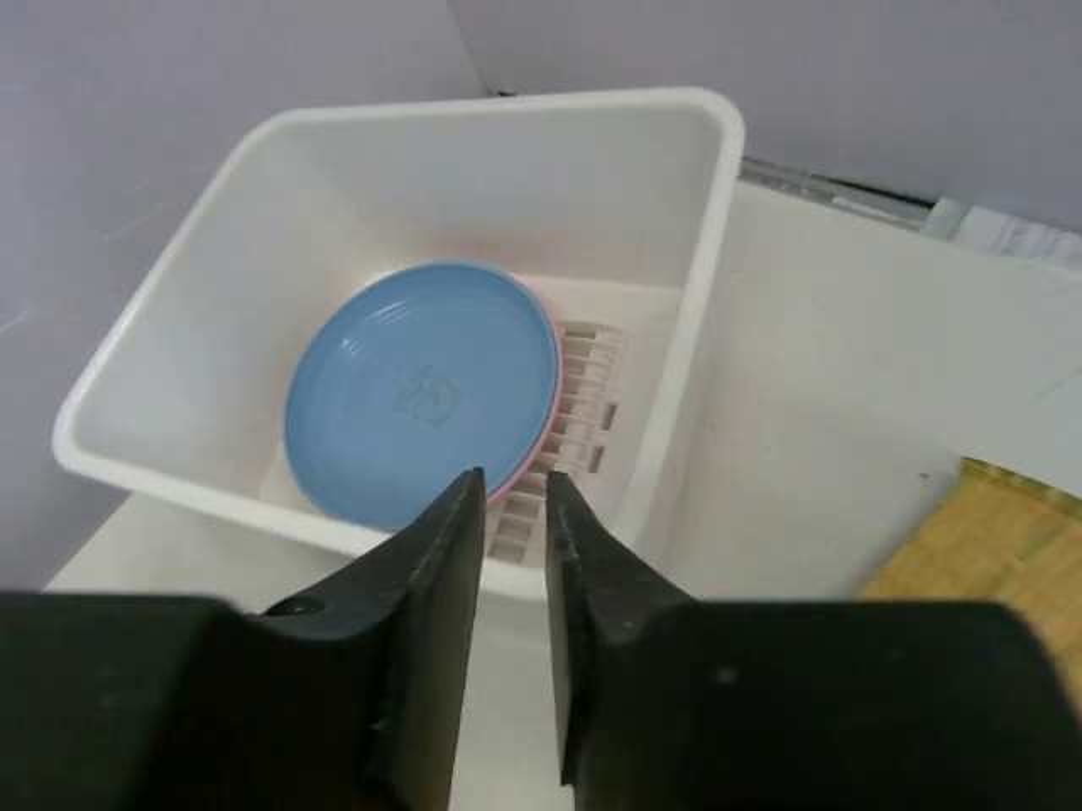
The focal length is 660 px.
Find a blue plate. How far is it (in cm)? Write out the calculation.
Position in the image: (420, 392)
Edges: (286, 442), (557, 341)
Size in the image = √((557 − 286)² + (442 − 341)²) = 289 px
Real size ≈ 20.4 cm
Distance = focal length × real size / size in the image = 660 × 20.4 / 289 = 46.6 cm
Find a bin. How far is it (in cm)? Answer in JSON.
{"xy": [672, 375], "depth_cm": 27.0}
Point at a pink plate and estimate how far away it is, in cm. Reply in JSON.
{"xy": [555, 401], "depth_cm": 40.8}
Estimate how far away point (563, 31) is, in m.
0.578
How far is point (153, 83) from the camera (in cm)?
48.0
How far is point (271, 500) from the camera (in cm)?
48.8
